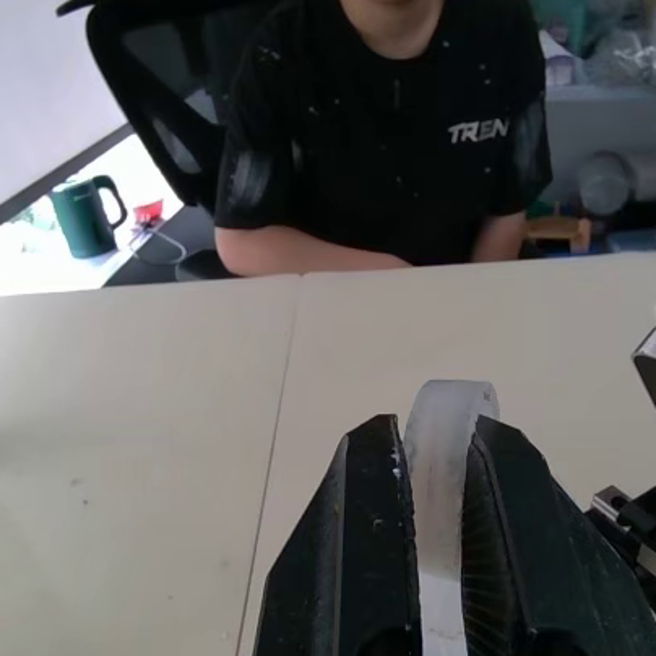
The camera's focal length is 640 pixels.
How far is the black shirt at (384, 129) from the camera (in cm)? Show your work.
Actual size ≈ 41.9 cm
Endpoints: (228, 129), (544, 129)
Apparent size = 544 − 228 = 316 px
Depth = focal length × actual size / apparent size = 640 × 41.9 / 316 = 84.9 cm
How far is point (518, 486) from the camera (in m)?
0.076
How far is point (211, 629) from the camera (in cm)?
32.6
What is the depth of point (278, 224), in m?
0.863
